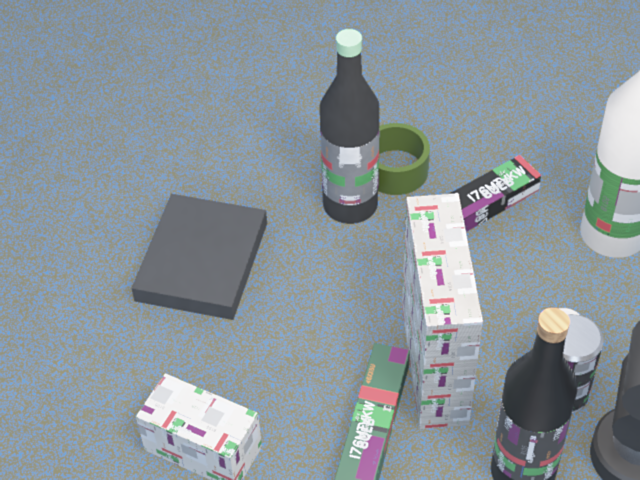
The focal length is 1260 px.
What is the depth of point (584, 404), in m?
1.51
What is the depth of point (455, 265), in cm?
138.8
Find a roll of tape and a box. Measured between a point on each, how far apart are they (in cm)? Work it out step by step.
Roll of tape: at (410, 145), depth ≈ 177.5 cm
Box: at (440, 311), depth ≈ 135.0 cm
Gap in the image plane ≈ 20.9 cm
Depth gap = 177.5 - 135.0 = 42.5 cm
Total distance = √(gap in the image plane² + depth gap²) = √(20.9² + 42.5²) = 47.4 cm
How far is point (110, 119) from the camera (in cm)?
184.6
